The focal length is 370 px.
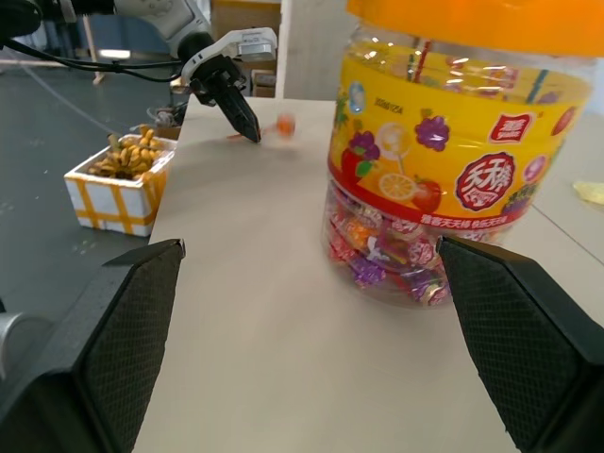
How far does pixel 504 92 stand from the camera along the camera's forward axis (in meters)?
0.162

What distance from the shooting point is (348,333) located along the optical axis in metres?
0.237

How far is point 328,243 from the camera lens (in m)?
0.280

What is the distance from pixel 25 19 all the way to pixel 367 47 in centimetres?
32.7

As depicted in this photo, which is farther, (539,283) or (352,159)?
(352,159)

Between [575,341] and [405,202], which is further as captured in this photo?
[405,202]

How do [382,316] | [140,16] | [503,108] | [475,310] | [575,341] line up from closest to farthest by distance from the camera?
[575,341], [475,310], [503,108], [382,316], [140,16]

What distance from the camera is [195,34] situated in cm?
43.1

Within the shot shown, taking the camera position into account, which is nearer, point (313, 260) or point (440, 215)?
point (440, 215)

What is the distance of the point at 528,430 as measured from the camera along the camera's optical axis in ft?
0.218

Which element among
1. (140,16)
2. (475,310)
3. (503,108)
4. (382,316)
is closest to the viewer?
(475,310)

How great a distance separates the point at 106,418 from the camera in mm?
61

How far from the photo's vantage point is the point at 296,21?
850mm

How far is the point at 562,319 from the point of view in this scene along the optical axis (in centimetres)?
6.1

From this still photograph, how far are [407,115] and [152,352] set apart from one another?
0.157m

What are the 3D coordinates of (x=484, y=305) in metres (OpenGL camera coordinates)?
(0.041, -0.017, -0.081)

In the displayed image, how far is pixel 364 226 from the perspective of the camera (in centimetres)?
23.5

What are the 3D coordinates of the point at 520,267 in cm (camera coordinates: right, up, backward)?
(4.4, -0.8, -7.3)

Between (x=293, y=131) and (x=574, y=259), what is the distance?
351 mm

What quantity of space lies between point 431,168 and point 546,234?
23.4cm

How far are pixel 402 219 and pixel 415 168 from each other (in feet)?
0.107

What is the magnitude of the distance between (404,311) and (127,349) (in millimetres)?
217

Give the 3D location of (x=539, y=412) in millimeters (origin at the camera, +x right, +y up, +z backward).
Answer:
(42, -32, -64)
